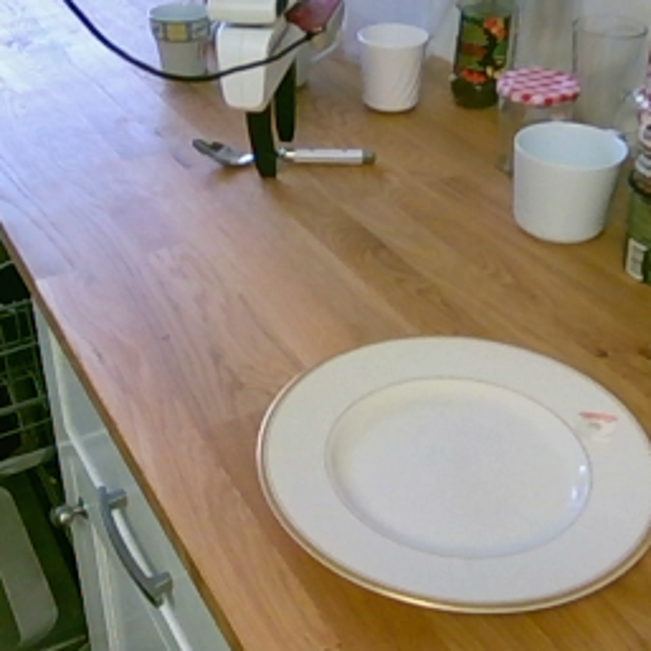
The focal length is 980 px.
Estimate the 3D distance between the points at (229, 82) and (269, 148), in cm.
10.1
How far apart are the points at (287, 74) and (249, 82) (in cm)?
14.9
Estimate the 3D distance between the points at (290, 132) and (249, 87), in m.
0.181
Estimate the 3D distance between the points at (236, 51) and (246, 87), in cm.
3.3
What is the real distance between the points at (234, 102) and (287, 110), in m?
0.158
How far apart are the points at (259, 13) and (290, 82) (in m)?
0.174
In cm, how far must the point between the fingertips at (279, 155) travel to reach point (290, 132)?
4.1
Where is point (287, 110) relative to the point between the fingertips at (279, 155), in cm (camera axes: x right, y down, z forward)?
0.8, -5.1, 1.1
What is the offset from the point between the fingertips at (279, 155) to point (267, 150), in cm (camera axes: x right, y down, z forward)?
-1.1, 0.4, -6.2
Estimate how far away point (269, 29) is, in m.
0.882
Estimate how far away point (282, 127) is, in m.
1.070
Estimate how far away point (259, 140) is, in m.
0.975
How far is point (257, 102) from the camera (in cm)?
90.2
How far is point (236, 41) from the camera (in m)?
0.879
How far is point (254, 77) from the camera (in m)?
0.887
